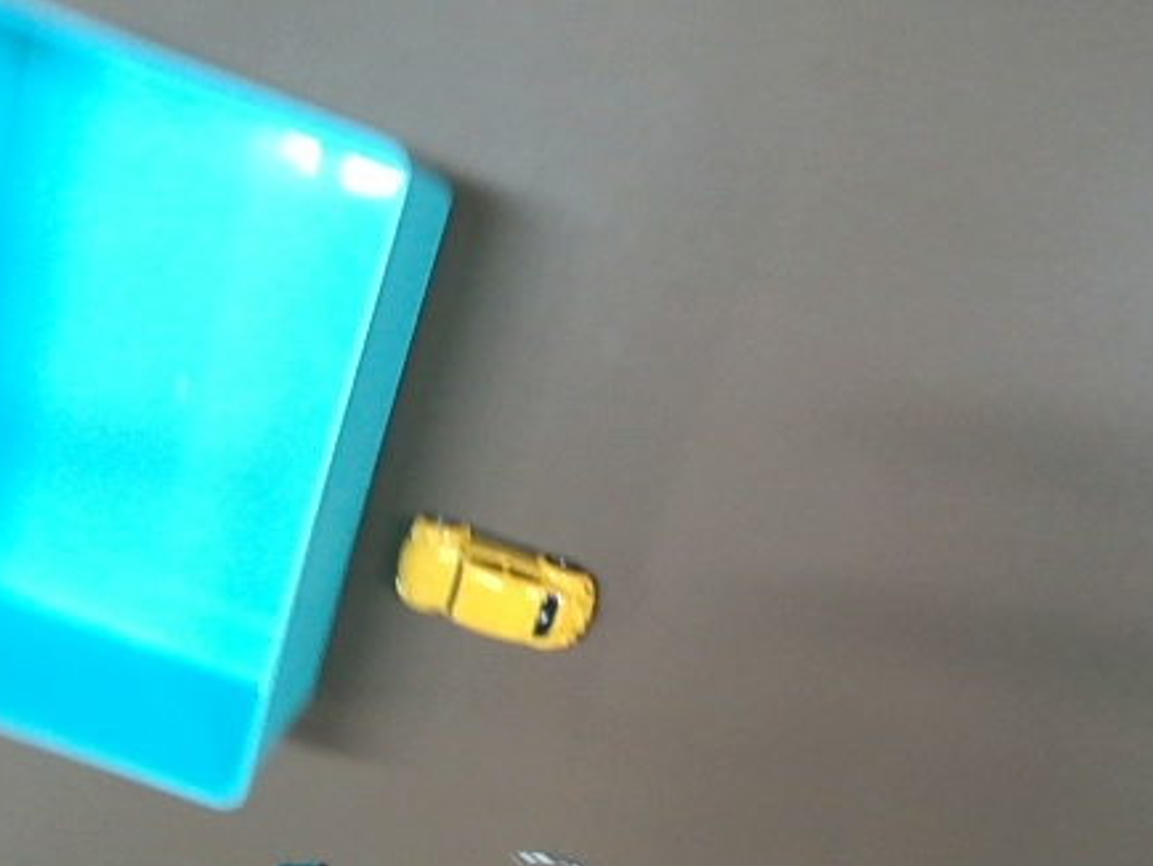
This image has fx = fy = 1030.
**Question:** will need to grip the yellow beetle car, how wide is it
(Unit: meters)
**Answer:** About 0.047 m

**Question:** Quick question, how long is the yellow beetle car? (Unit: meters)
**Answer:** About 0.106 m

**Question:** Could you tell me how far apart the yellow beetle car at pixel (519, 596) and the teal bin at pixel (136, 277) really are? (Unit: meters)
**Answer:** About 0.260 m

